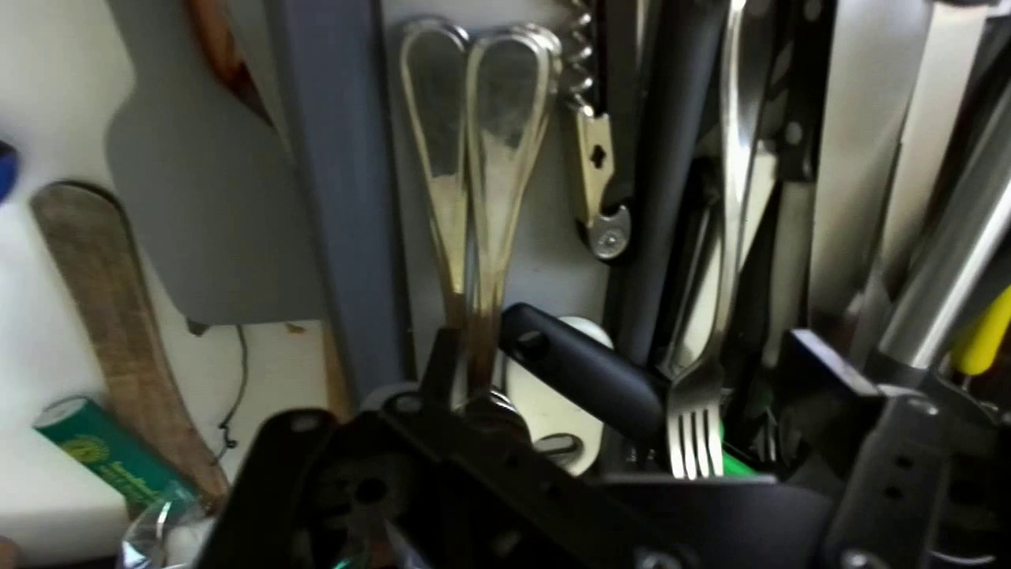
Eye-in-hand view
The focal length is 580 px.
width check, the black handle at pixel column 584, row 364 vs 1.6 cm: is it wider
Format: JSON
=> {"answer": true}
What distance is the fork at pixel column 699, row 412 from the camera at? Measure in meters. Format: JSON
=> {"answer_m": 0.240}
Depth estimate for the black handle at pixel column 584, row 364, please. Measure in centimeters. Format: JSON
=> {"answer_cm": 22.7}
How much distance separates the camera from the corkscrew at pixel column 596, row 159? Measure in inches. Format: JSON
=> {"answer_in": 7.6}
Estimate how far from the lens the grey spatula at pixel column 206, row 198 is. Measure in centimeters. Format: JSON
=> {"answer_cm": 18.6}
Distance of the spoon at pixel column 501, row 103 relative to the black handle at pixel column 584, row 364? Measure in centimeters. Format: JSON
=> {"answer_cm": 10.5}
